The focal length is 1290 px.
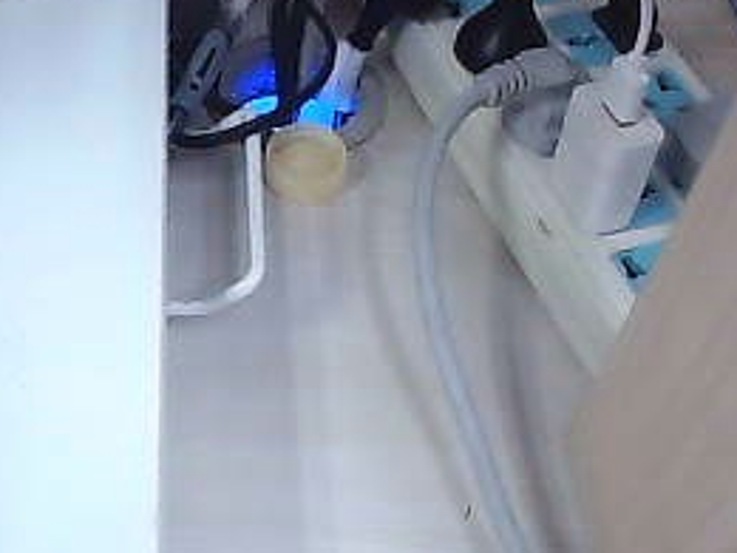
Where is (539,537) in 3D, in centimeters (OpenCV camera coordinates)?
(5.5, 8.4, 41.6)

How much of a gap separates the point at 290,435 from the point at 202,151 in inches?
5.30

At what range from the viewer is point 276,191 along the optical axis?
508 mm

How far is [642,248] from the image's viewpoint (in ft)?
1.515

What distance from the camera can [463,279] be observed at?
19.31 inches

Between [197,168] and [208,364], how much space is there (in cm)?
9.3

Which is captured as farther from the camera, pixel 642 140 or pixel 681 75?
pixel 681 75

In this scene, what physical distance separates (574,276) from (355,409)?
0.295ft

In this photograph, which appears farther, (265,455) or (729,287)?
(265,455)

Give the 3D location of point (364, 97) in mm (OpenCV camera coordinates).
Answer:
(-2, -75, 552)

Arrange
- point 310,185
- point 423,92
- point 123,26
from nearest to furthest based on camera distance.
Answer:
point 123,26, point 310,185, point 423,92

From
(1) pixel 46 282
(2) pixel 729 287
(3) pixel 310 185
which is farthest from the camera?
(3) pixel 310 185

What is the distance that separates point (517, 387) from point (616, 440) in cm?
6.6

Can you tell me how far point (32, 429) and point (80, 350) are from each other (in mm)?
31

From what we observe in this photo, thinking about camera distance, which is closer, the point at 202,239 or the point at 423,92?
the point at 202,239

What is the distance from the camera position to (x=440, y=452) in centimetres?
43.4

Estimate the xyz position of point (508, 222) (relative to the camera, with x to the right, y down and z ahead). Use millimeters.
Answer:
(52, -20, 494)

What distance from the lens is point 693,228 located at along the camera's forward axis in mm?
356

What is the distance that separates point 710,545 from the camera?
33.6cm

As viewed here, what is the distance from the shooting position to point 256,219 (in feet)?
1.466

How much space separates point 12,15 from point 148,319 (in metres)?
0.154

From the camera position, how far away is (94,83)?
0.447 m

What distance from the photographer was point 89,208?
1.330 ft
